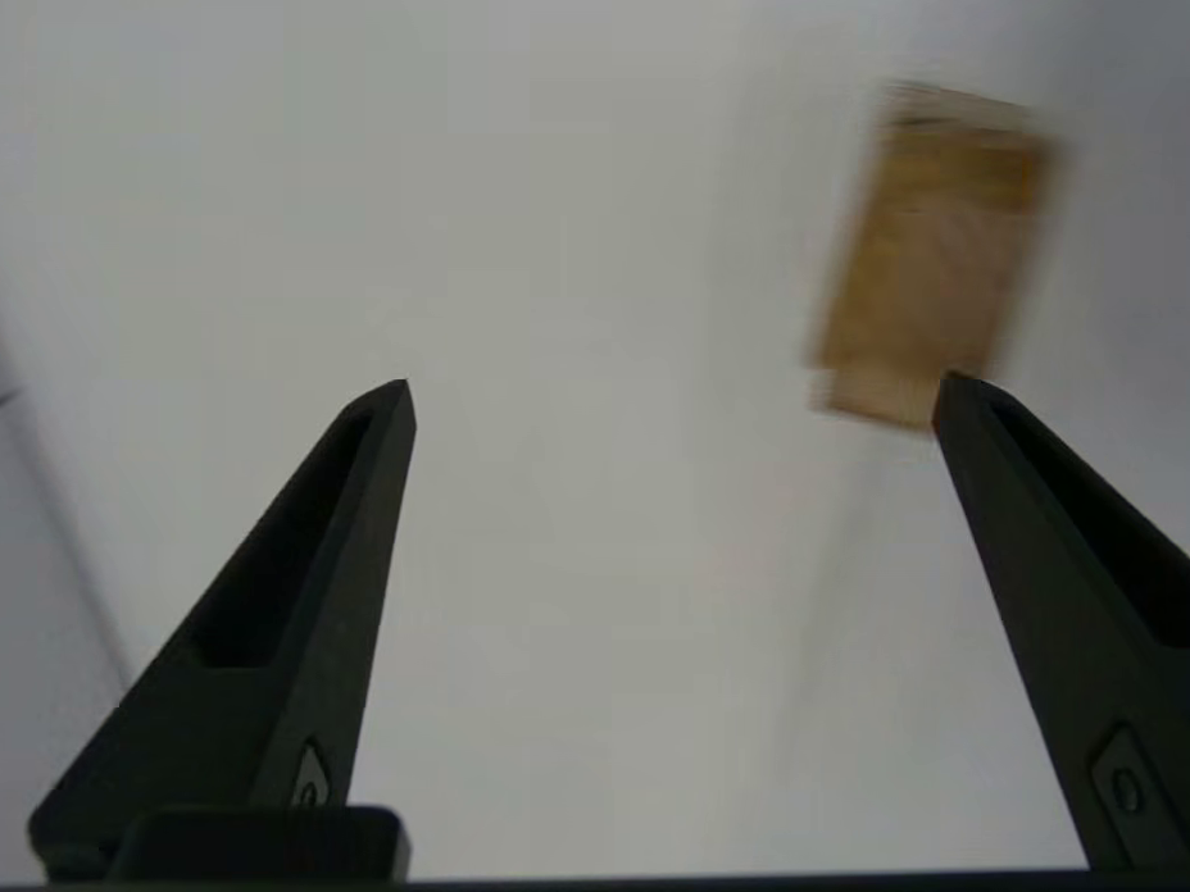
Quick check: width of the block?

Roughly 1.3 inches.

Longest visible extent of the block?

Roughly 2.8 inches.

